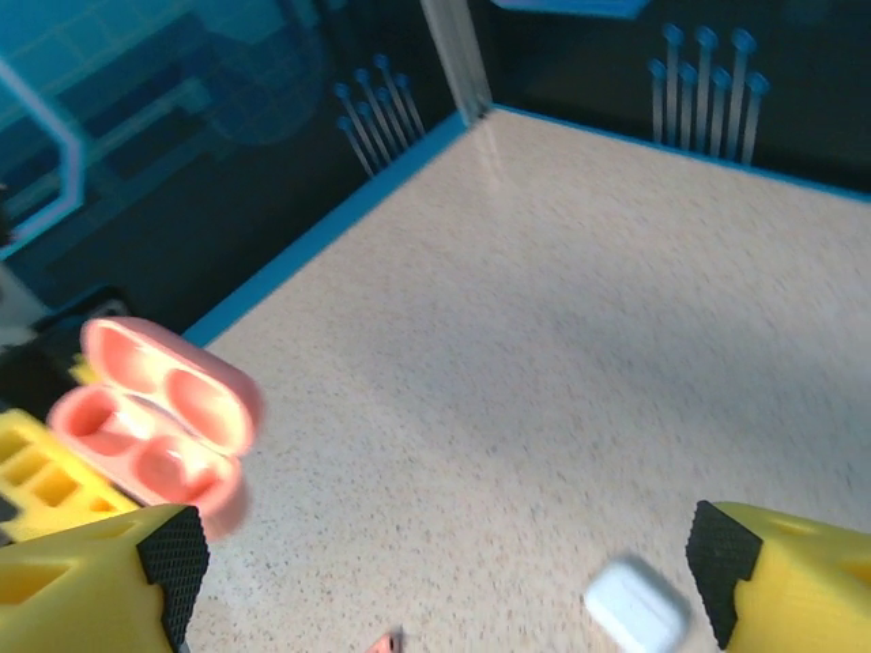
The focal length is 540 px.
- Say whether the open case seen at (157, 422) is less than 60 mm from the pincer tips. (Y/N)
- N
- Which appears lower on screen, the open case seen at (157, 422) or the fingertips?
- the fingertips
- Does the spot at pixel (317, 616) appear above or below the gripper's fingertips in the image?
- below
